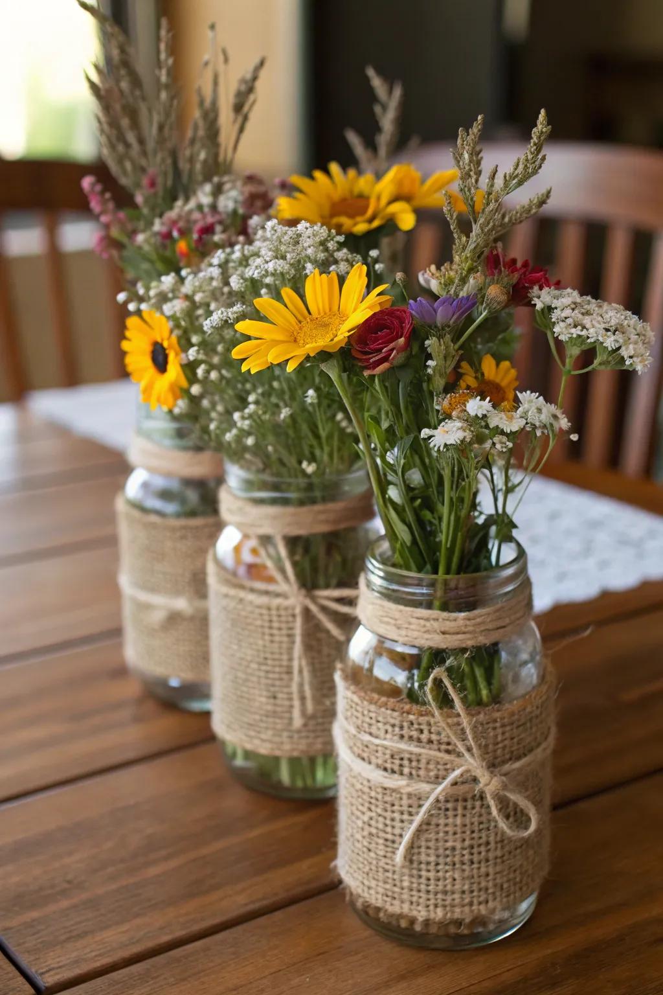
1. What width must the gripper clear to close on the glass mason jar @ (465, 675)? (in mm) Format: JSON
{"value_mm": 80}
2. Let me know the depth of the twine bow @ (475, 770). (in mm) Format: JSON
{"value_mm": 710}
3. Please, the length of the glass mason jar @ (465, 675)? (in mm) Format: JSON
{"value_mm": 156}
